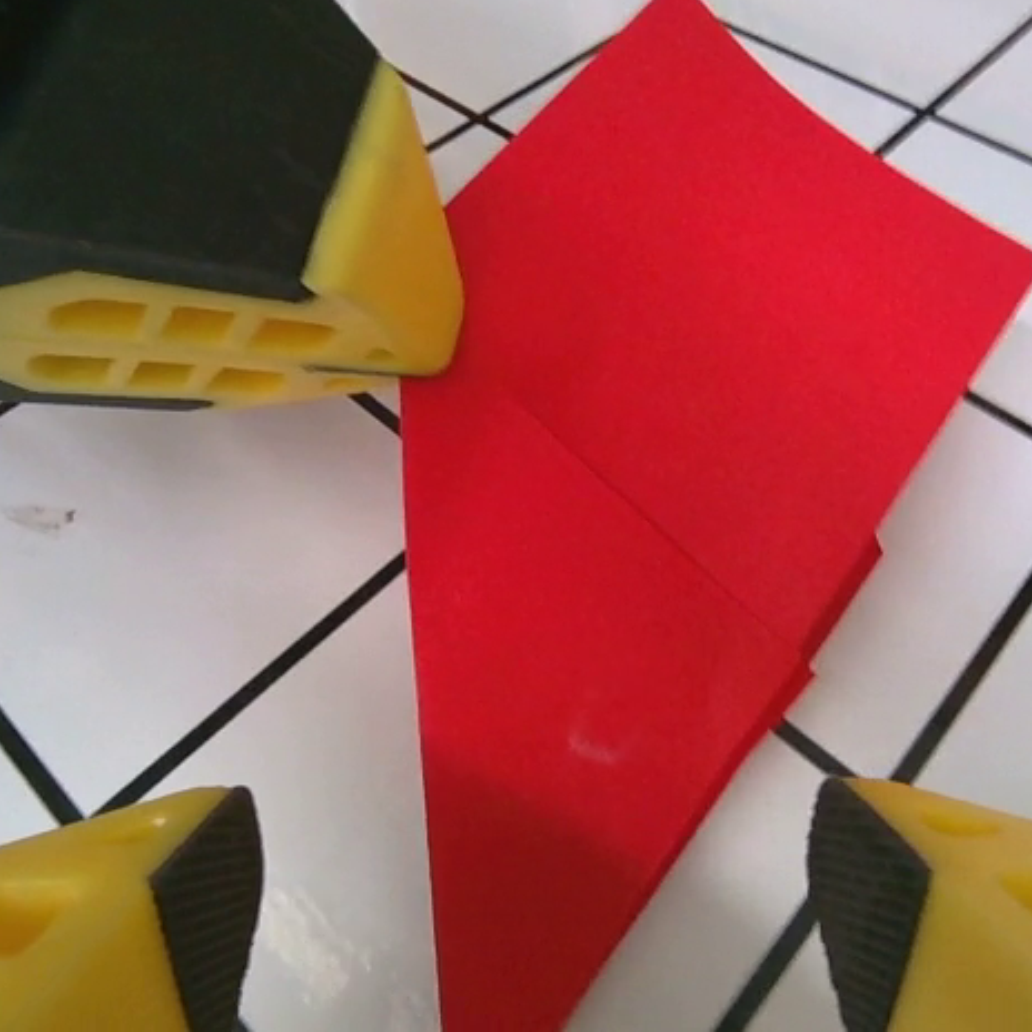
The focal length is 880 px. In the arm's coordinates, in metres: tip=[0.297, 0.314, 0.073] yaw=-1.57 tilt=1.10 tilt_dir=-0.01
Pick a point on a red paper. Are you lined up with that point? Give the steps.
Red paper: pixel (728, 321)
Going straight down, the gripper lands at: (533, 927)
Gap right in the picture ~ 0.037 m
Gap up in the picture ~ 0.097 m
Picture right, in the arm's axes = (cos(yaw), sin(yaw)) = (cos(-1.57), sin(-1.57)) = (0.001, -1.000)
Picture up, in the arm's axes = (-sin(yaw), cos(yaw)) = (1.000, 0.001)
Move = gap right * picture right + gap up * picture up = 0.037 * (0.001, -1.000) + 0.097 * (1.000, 0.001) = (0.097, -0.037) m
New position = tip + move = (0.297, 0.314) + (0.097, -0.037) = (0.394, 0.277) m
Length of the move = sqrt(0.097**2 + (-0.037)**2) = 0.104 m
Lined up (within 0.02 m)? 0.104 >= 0.02, so no
